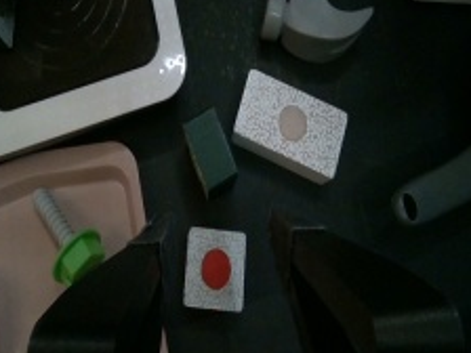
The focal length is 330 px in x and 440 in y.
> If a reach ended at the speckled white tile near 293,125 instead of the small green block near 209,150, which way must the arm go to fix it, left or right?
left
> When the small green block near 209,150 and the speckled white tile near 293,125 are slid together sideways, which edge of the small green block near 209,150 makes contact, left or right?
right
